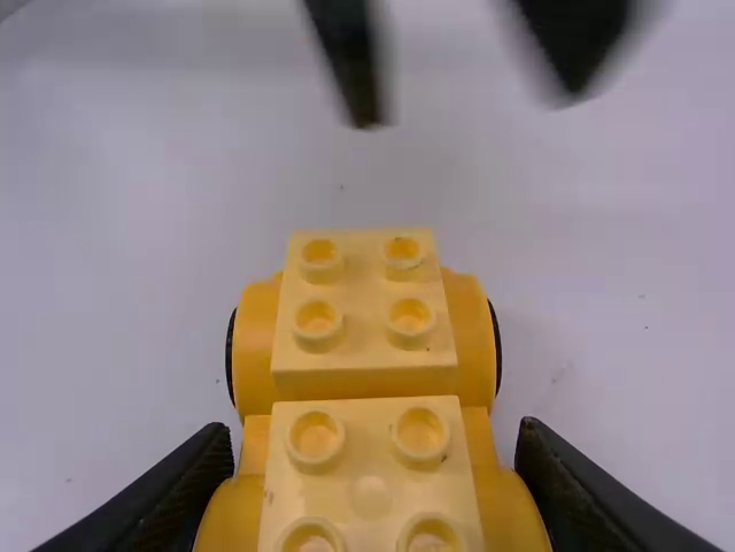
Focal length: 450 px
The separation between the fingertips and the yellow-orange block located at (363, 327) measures 0.03 m.
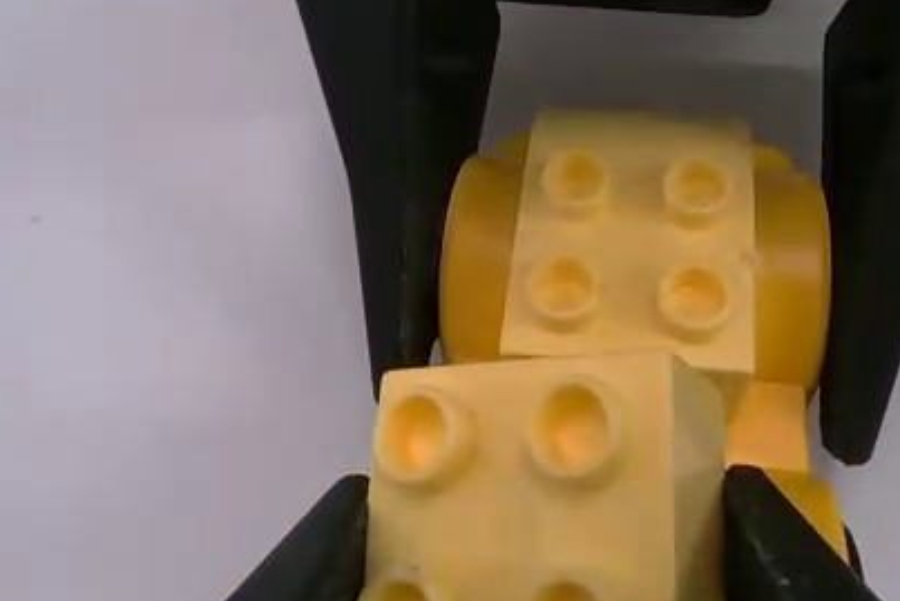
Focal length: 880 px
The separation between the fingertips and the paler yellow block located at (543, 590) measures 0.02 m.
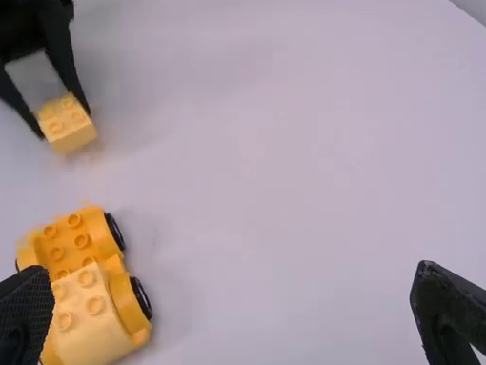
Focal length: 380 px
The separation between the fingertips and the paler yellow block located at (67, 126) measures 0.21 m.
